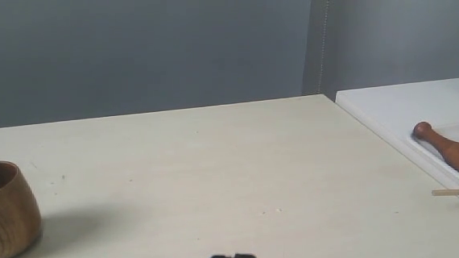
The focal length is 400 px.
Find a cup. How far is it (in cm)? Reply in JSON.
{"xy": [10, 221], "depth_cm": 34.9}
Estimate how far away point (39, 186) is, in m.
0.478
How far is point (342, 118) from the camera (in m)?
0.634
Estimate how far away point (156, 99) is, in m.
0.916
